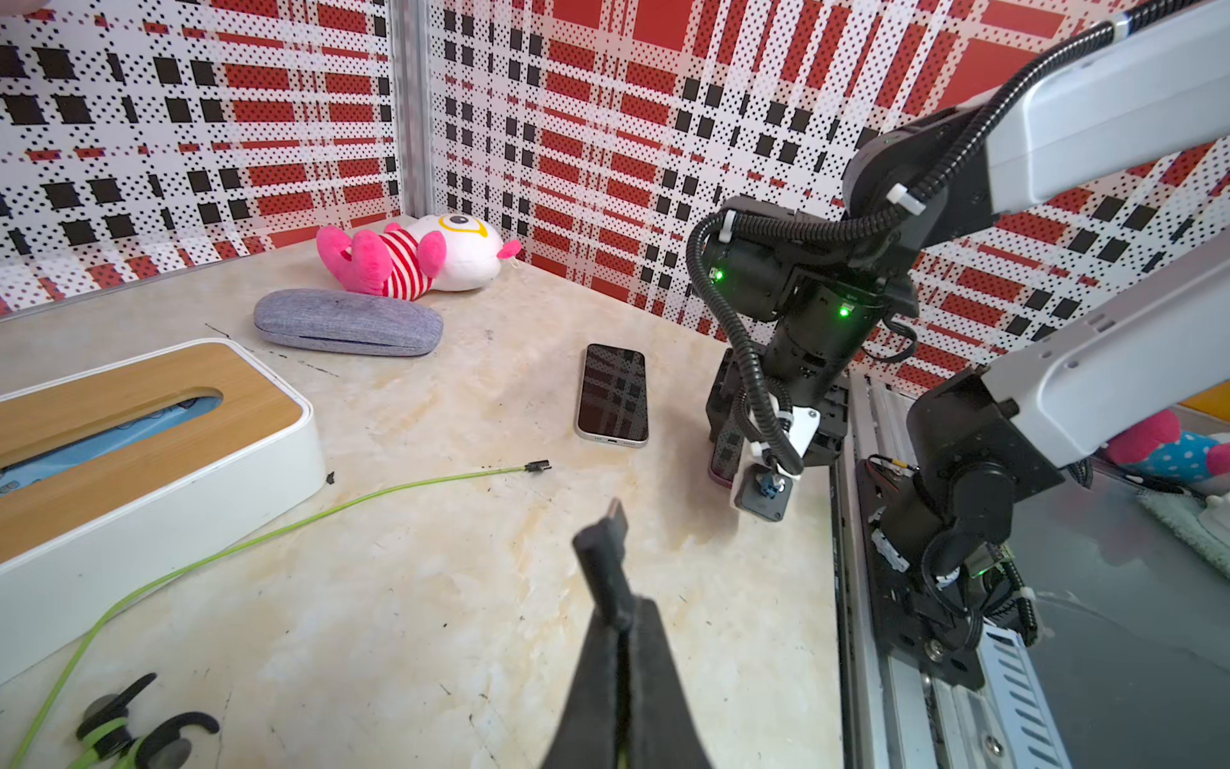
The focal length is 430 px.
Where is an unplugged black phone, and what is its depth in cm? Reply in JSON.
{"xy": [612, 404], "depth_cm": 44.2}
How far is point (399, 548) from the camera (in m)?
0.287
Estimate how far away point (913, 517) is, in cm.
33.9
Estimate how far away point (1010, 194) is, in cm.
23.0
